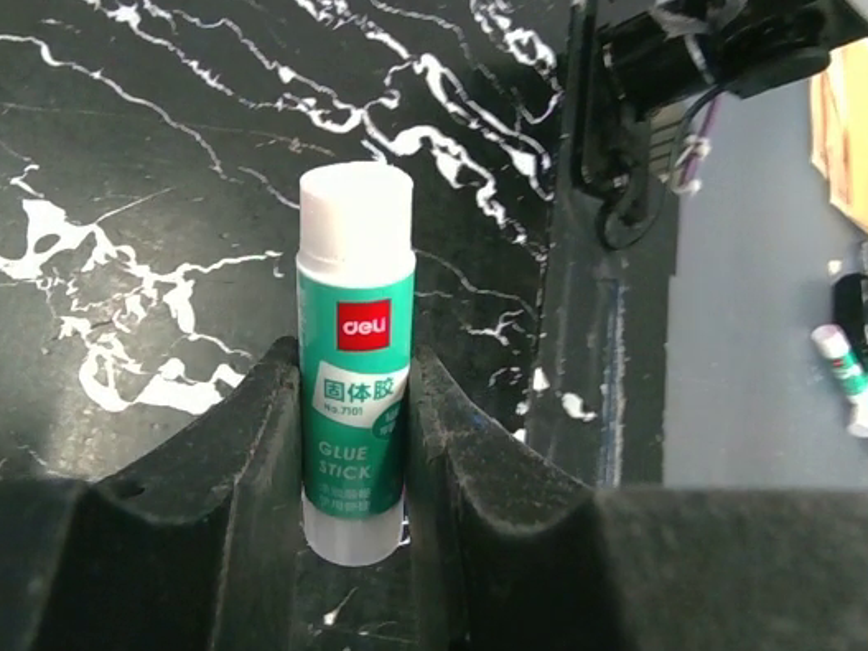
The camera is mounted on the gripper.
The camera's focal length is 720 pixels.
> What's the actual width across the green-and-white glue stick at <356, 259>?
1.8 centimeters
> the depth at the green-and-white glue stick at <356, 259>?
10.8 centimeters
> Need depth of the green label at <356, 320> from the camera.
11.2 centimeters
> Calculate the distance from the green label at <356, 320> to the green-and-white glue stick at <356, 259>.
1.0 centimeters
